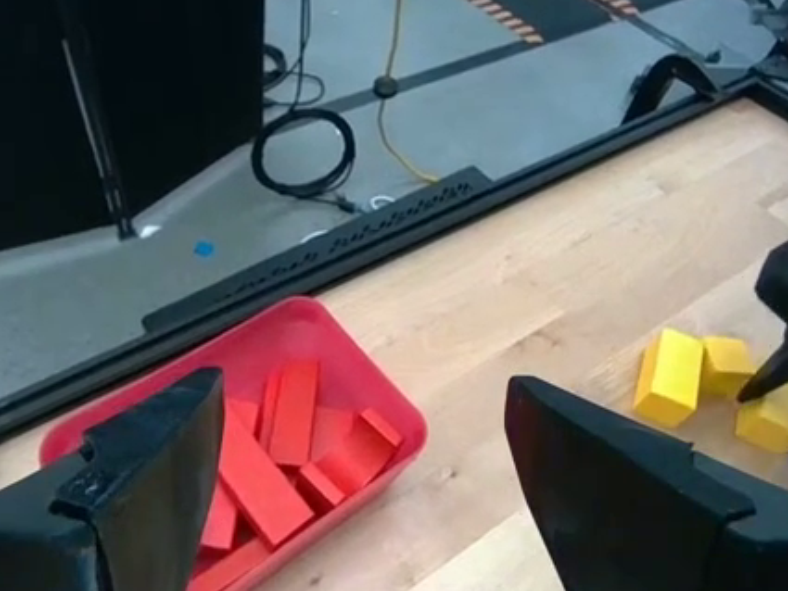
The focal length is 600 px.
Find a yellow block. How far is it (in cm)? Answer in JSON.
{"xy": [664, 401], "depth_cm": 40.5}
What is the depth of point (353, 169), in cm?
179.3
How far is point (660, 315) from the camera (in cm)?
48.0
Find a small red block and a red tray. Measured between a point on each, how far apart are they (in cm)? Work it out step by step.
Small red block: at (271, 504), depth ~ 32.8 cm
Red tray: at (293, 332), depth ~ 38.8 cm
Offset in the image plane ~ 9.2 cm
Depth offset = 38.8 - 32.8 = 6.0 cm
Straight-line distance = sqrt(offset in the image plane**2 + depth offset**2) = sqrt(9.2**2 + 6.0**2) = 11.0 cm
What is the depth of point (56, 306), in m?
1.463
